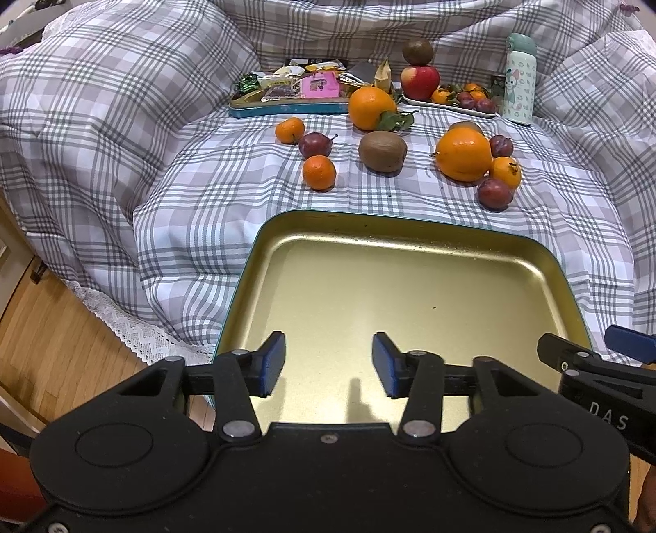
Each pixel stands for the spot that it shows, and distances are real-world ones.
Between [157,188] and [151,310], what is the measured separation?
185 mm

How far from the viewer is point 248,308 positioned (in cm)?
24.7

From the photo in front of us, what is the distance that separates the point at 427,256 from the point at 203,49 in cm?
52.2

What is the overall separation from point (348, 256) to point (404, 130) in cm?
25.9

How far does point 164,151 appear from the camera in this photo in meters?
0.417

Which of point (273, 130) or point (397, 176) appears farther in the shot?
point (273, 130)

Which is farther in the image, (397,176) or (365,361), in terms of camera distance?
(397,176)

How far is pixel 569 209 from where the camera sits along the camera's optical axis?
0.313 metres

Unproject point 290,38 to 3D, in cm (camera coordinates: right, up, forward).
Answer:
(-8.5, 48.2, 51.1)

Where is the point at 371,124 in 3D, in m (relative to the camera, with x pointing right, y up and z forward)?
(0.058, 0.205, 0.403)

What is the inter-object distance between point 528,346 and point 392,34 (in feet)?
2.045

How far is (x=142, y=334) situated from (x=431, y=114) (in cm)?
61.4

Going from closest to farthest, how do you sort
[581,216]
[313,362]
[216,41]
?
[313,362] < [581,216] < [216,41]

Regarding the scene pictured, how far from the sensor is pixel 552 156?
40.0 centimetres

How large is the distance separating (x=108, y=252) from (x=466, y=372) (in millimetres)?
461

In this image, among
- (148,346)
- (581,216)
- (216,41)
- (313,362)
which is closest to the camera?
(313,362)

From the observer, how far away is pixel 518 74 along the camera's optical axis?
0.410 metres

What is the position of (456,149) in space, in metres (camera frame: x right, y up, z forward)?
(0.143, 0.134, 0.309)

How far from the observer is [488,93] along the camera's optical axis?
0.496 meters

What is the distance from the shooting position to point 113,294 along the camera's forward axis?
382mm

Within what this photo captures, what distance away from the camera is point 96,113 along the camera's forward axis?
271 mm

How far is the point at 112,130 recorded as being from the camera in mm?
299

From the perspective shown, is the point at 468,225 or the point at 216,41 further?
the point at 216,41
